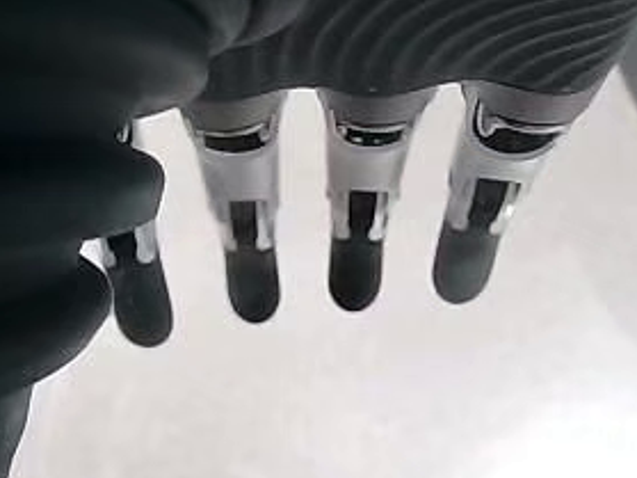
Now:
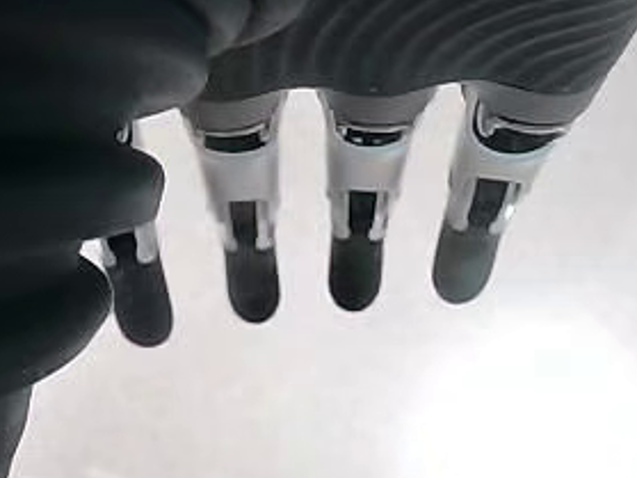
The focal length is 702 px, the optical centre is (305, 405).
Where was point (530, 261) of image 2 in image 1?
out of view
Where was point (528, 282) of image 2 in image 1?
out of view
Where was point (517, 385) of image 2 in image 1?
out of view
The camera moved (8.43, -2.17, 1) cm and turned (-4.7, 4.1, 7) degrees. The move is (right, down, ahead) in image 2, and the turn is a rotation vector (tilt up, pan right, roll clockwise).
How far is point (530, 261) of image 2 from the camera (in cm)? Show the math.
In image 1: out of view, so can't triangulate
Depth by eye ≈ 56.4 cm
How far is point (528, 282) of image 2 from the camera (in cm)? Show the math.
In image 1: out of view, so can't triangulate
Depth by eye ≈ 56.2 cm
